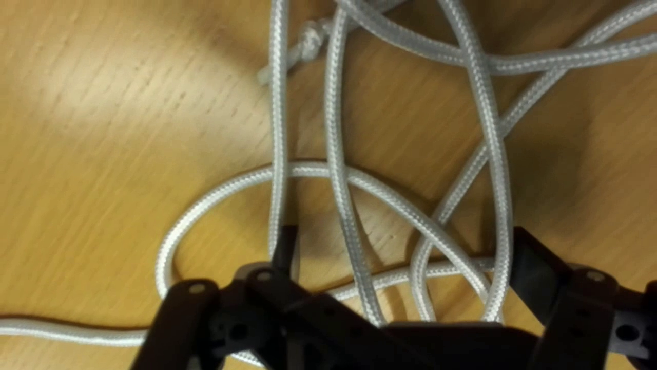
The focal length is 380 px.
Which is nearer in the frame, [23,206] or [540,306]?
[540,306]

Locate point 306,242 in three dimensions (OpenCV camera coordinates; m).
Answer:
(-0.010, 0.024, 0.161)

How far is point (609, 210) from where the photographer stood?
0.15 meters

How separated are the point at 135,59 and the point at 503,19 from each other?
0.13 metres

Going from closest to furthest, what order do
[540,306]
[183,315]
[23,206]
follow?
[183,315] → [540,306] → [23,206]

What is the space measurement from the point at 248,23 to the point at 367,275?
0.11 meters

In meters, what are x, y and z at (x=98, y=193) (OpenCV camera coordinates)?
(-0.096, 0.003, 0.157)

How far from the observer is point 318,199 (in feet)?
0.51

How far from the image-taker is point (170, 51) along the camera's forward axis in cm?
13.8

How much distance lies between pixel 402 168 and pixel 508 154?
0.135 ft

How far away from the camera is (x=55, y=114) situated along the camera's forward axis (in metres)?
0.15

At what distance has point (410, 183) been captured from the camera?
0.15 meters

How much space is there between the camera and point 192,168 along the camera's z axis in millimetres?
152

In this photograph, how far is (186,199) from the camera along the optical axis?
0.16 metres

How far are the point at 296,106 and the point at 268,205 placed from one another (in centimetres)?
4.2

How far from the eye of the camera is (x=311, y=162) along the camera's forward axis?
14.8 cm

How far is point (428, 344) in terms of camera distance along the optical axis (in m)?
0.09

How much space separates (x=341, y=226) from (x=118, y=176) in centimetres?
9.3

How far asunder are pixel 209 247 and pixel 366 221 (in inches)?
2.70

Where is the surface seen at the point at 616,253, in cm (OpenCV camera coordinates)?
(12.0, 2.8, 15.8)

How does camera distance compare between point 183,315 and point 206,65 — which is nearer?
point 183,315

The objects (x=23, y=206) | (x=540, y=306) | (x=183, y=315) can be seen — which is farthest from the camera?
(x=23, y=206)

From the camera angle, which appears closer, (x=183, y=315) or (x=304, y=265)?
(x=183, y=315)
